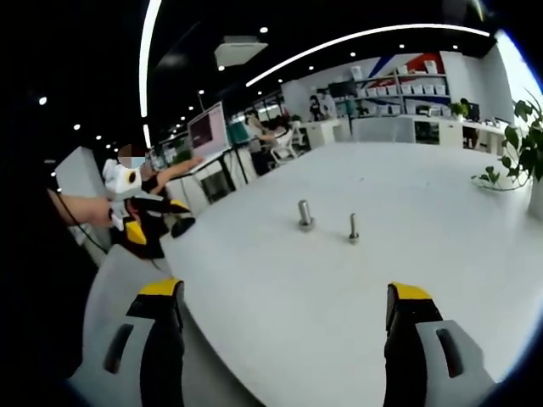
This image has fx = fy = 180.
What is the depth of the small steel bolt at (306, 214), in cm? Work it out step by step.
True size ≈ 6.4 cm
Opposite edges: (306, 201), (306, 231)
Size in pixels = 231 - 201 = 30 px
Depth = focal length × true size / size in pixels = 180 × 6.4 / 30 = 38.4 cm
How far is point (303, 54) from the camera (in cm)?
372.0
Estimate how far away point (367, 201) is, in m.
0.417
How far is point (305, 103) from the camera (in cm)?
460.4
